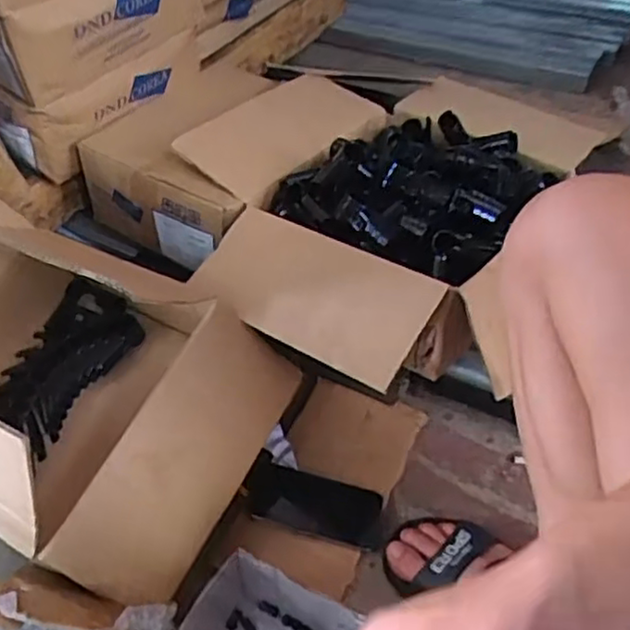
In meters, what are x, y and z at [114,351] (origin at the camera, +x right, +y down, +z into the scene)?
(-0.258, 0.046, 0.844)

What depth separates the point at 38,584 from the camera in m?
0.607

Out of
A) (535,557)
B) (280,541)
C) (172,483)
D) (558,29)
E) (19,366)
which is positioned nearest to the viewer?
(535,557)

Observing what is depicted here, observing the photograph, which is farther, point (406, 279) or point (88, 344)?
point (88, 344)

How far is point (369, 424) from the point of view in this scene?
874 mm

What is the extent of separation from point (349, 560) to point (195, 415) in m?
0.230

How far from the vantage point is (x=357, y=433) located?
0.866m

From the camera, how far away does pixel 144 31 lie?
943mm

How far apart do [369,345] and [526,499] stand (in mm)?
282

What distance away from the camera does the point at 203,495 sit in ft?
2.256

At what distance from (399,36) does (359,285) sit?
113.9 cm

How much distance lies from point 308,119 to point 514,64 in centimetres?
75.2

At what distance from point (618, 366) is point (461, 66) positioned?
124.0 cm

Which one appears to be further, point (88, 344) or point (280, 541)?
point (88, 344)

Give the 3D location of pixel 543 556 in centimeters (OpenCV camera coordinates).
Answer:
(11.4, 12.2, 36.9)

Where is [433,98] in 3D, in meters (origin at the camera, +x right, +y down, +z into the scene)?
(0.175, -0.330, 1.043)

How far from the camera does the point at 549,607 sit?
35.9 cm

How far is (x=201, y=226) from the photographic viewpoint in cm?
85.8

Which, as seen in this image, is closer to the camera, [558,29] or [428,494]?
[428,494]

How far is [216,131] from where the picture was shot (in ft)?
2.951

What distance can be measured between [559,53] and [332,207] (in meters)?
0.956

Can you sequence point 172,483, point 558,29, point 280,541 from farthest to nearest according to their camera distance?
point 558,29, point 280,541, point 172,483

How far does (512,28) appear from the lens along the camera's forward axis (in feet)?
5.240
